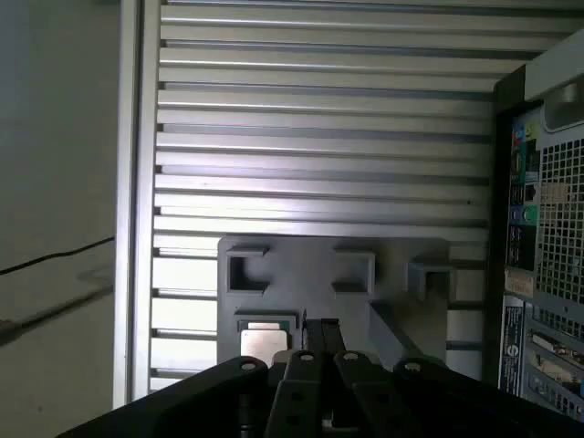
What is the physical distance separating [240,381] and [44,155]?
4.477 feet

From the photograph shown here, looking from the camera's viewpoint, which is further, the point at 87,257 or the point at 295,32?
the point at 87,257

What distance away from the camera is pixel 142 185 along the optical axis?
1.132ft

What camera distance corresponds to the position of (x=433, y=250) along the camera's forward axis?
13.32 inches

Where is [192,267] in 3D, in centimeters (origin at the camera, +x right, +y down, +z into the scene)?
(-9.7, 4.3, 34.8)

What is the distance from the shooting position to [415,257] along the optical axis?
33.8cm

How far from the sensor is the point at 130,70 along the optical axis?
1.118ft

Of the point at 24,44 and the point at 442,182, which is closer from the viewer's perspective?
the point at 442,182

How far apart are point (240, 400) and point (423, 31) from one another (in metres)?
0.355

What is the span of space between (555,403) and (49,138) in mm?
1403

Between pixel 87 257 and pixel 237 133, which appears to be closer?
pixel 237 133

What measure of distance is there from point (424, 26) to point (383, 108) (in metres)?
0.085

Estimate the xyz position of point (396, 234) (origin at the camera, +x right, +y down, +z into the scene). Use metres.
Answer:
(0.098, 0.011, 0.342)

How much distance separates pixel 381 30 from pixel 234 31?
0.138 metres

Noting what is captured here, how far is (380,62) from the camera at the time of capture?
33.6 centimetres

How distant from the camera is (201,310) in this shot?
349 millimetres

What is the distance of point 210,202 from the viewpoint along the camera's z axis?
345 mm

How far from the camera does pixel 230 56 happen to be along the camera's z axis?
339 millimetres

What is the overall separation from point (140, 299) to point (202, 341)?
7.2cm

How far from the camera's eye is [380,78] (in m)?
0.337

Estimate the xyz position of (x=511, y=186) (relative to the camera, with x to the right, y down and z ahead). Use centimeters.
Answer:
(19.4, -3.3, 31.7)
